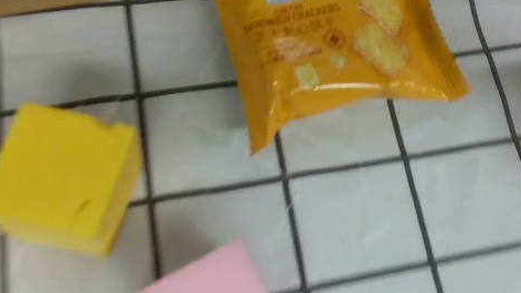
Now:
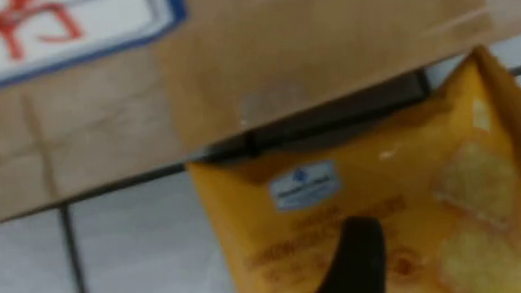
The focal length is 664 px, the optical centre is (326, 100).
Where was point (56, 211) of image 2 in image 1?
[123, 7]
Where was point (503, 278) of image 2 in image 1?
[389, 55]
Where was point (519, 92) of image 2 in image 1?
out of view
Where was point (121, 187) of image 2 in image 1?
[163, 0]
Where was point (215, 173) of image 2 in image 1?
out of view
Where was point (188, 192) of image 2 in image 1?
[204, 9]
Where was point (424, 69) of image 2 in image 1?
out of view
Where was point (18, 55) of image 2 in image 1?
out of view
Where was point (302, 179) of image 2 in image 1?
out of view
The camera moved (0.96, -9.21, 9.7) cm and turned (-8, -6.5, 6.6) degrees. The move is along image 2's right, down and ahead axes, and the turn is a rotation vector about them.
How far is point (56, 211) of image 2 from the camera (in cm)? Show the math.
Same point in image 1: (123, 7)
Lens distortion: small
Without the rotation = (123, 7) rotated by (8, 6.5, -6.6) degrees = (184, -66)
Disparity in y = -66 - 211 = -277 px
Pixels from centre = -66 - 100 = -166 px
Depth = (focal length * move down - pixels from centre * move ahead) / disparity = (664 * (-9.21) - (-166) * 9.7) / (-277) = (-6115.44 - (-1610.2)) / (-277) = -4505.24 / (-277) = 16.3 cm
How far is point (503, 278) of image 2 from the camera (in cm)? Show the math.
Same point in image 1: (389, 55)
Lens distortion: small
Without the rotation = (389, 55) rotated by (8, 6.5, -6.6) degrees = (457, -53)
Disparity in y = -53 - 278 = -331 px
Pixels from centre = -53 - 100 = -153 px
Depth = (focal length * move down - pixels from centre * move ahead) / disparity = (664 * (-9.21) - (-153) * 9.7) / (-331) = (-6115.44 - (-1484.1)) / (-331) = -4631.34 / (-331) = 14.0 cm
